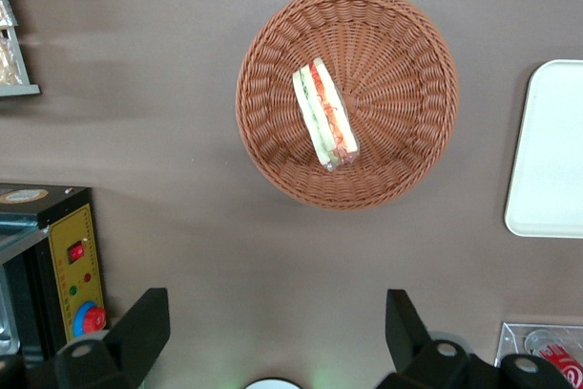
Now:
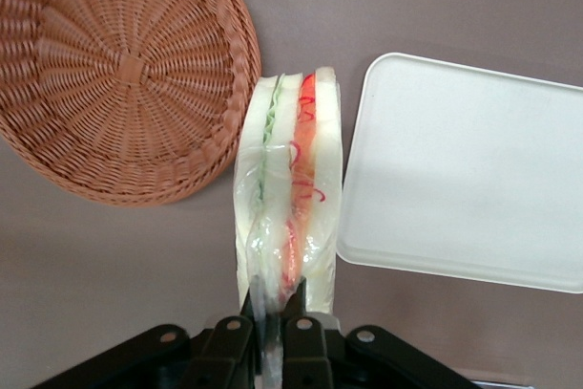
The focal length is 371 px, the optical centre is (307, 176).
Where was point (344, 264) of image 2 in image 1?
[514, 237]
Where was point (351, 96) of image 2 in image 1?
[516, 98]
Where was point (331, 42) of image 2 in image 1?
[499, 58]
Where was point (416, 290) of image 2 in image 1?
[575, 253]
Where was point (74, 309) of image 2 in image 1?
[292, 295]
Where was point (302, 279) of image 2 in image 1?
moved
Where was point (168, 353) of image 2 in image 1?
on the gripper
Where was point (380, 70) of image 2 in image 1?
[542, 75]
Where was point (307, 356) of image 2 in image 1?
on the gripper
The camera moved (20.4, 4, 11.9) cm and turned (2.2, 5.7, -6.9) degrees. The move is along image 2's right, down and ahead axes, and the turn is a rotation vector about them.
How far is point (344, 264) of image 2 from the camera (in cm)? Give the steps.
Same point in image 1: (514, 237)
Lens distortion: small
Without the rotation = (514, 237) rotated by (-2.2, -5.7, 6.9) degrees = (460, 270)
Parallax in x = 460 - 344 = 116 px
Pixels from centre = 460 - 307 = 153 px
Depth = (focal length × move right - pixels from centre × move ahead) / parallax = (371 × 20.4 - 153 × 11.9) / 116 = (7568.4 - 1820.7) / 116 = 5747.7 / 116 = 49.5 cm
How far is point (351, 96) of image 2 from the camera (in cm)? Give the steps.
Same point in image 1: (516, 98)
Lens distortion: small
Without the rotation = (516, 98) rotated by (-2.2, -5.7, 6.9) degrees = (475, 138)
Parallax in x = 475 - 351 = 124 px
Pixels from centre = 475 - 307 = 168 px
Depth = (focal length × move right - pixels from centre × move ahead) / parallax = (371 × 20.4 - 168 × 11.9) / 124 = (7568.4 - 1999.2) / 124 = 5569.2 / 124 = 44.9 cm
